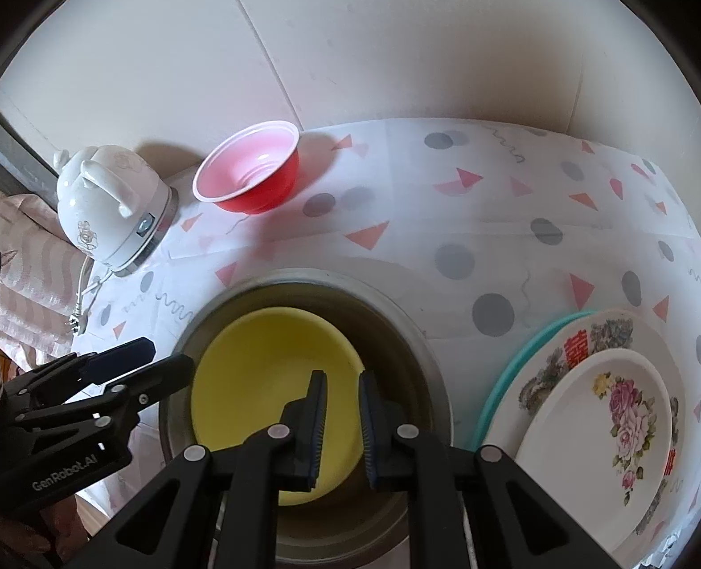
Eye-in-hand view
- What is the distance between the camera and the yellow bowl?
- The yellow bowl sits about 142 millimeters away.
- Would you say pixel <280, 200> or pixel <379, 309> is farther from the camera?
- Probably pixel <280, 200>.
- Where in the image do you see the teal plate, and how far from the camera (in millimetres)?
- <504, 374>, 132 millimeters
